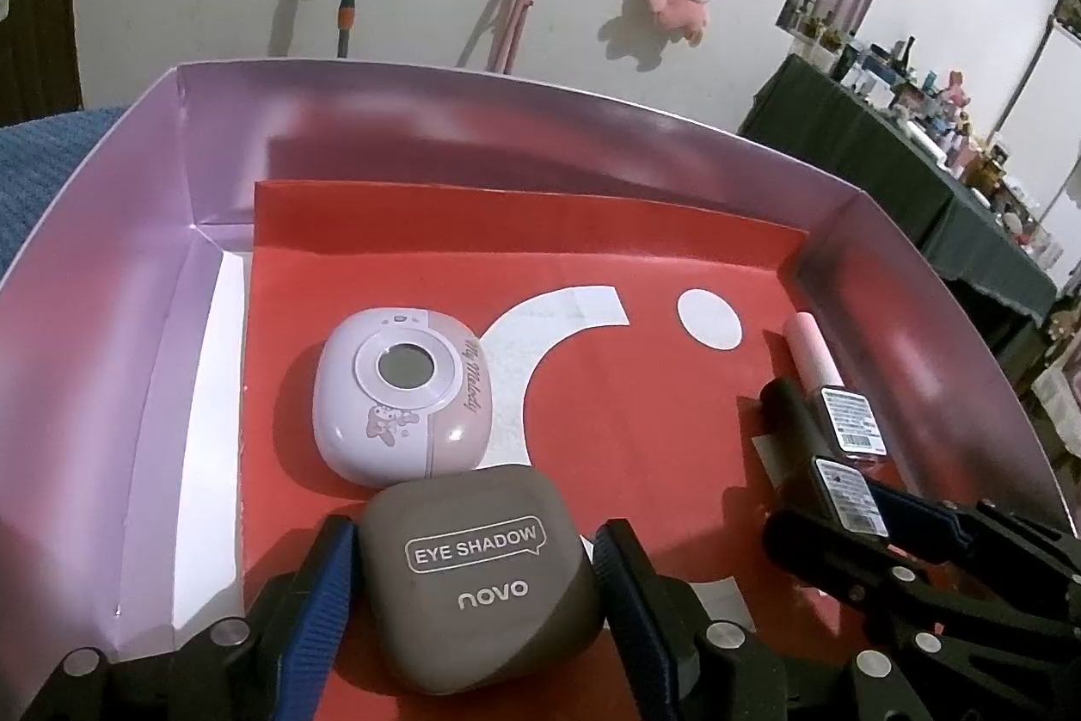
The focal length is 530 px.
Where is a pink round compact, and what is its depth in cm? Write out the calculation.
Pixel: (402, 397)
Edges: (312, 397), (491, 397)
Size in pixels = 491 - 312 = 179 px
Real size ~ 4.5 cm
Depth = focal length * real size / size in pixels = 530 * 4.5 / 179 = 13.3 cm
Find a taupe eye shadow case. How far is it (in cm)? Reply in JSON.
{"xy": [479, 604], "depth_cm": 10.1}
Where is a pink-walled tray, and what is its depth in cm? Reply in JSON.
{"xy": [48, 380], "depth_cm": 8.5}
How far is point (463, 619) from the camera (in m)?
0.099
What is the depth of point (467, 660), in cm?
9.6
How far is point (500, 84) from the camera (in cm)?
15.8
